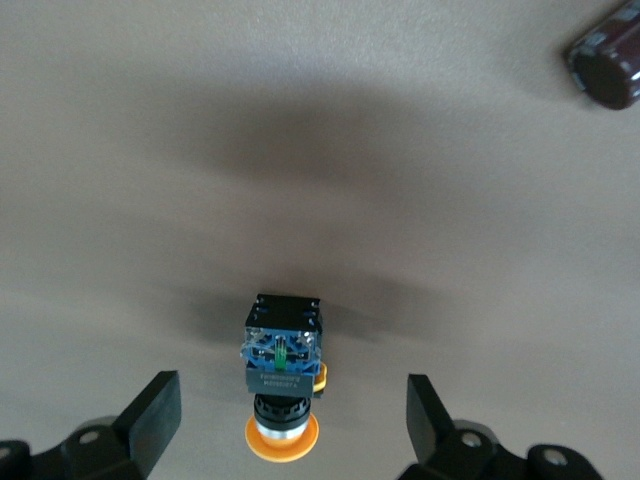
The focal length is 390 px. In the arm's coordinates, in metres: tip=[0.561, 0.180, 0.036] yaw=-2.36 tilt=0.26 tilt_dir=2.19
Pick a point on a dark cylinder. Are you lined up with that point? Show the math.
Dark cylinder: at (603, 60)
Where the gripper would land: (300, 358)
Error right in the picture ≈ 0.107 m
Error up in the picture ≈ 0.123 m
Picture right, in the arm's axes = (cos(yaw), sin(yaw)) = (cos(-2.36), sin(-2.36)) = (-0.710, -0.704)
Picture up, in the arm's axes = (-sin(yaw), cos(yaw)) = (0.704, -0.710)
Move = error right * picture right + error up * picture up = 0.107 * (-0.710, -0.704) + 0.123 * (0.704, -0.710) = (0.011, -0.163) m
New position = tip + move = (0.561, 0.180) + (0.011, -0.163) = (0.572, 0.017) m
Length of the move = sqrt(0.011^2 + (-0.163)^2) = 0.163 m
Lined up (within 0.02 m)? 0.163 >= 0.02, so no
